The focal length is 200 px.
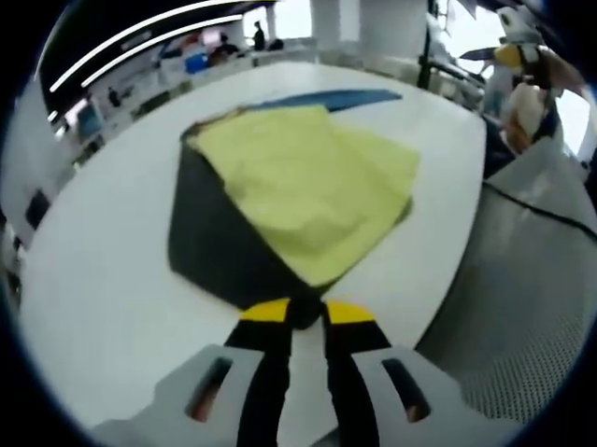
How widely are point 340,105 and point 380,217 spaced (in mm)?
315

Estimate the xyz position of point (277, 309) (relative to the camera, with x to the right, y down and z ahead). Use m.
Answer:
(-0.012, 0.047, 0.100)

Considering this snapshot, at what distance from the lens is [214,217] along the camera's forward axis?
17.8 cm

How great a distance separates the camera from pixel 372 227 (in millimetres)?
191

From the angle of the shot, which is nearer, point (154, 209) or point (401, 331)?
point (401, 331)

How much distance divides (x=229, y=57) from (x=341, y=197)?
272.3 centimetres

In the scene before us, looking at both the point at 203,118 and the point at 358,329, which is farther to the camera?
the point at 203,118

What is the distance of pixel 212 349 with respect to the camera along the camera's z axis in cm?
6.3

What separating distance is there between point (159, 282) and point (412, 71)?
8.086ft

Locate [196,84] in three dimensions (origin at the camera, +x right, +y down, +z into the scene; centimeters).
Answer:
(-116.5, -154.4, 160.4)

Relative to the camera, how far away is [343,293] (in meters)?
0.157

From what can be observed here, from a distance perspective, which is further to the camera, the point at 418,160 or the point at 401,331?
the point at 418,160

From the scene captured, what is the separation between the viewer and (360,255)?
0.176 m

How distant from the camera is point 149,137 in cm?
42.3

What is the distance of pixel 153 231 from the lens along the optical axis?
8.29 inches

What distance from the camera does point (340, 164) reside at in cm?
24.6

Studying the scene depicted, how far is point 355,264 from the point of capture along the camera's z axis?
17.2cm

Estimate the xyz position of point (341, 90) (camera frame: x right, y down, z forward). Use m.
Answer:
(0.115, -0.365, 0.446)

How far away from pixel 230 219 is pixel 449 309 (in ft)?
0.722

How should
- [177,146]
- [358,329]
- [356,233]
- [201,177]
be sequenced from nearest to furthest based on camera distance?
1. [358,329]
2. [356,233]
3. [201,177]
4. [177,146]

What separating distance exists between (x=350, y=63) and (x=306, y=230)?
3.637m

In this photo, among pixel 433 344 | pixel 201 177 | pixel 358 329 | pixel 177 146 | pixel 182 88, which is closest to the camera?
pixel 358 329

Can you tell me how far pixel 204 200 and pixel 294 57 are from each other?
2.762 meters
